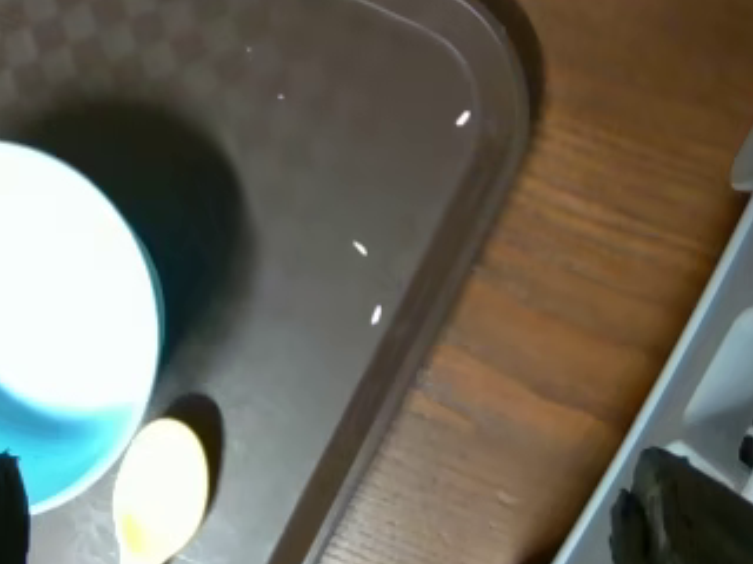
Question: Looking at the gripper, is the pale yellow plastic spoon off to its left or its right?
Answer: left

Question: Report the distance the pale yellow plastic spoon lies ahead of the fingertips along the gripper's heading. Give it in meters. Leave out the unit.
Answer: 0.138

